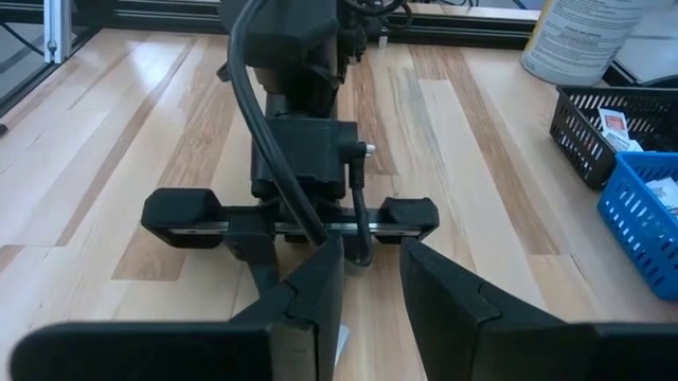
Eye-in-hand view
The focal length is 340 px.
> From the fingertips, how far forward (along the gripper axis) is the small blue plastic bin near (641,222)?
5.4 inches
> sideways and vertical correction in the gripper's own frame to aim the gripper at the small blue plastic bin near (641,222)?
right: 8.5 inches / down: 2.2 inches
